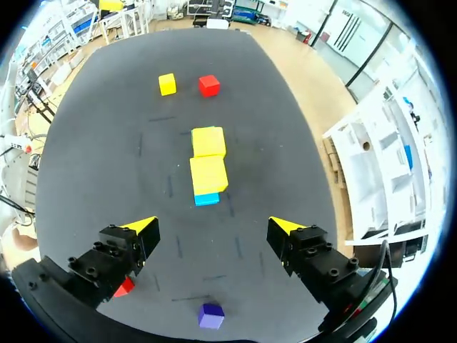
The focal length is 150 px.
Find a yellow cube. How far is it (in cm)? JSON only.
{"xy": [208, 173], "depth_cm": 13.5}
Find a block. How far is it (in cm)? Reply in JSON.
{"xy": [208, 142], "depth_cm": 14.5}
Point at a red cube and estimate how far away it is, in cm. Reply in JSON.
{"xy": [208, 83], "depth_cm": 25.5}
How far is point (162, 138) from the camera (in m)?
0.237
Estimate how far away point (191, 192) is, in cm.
21.5
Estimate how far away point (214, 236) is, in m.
0.199
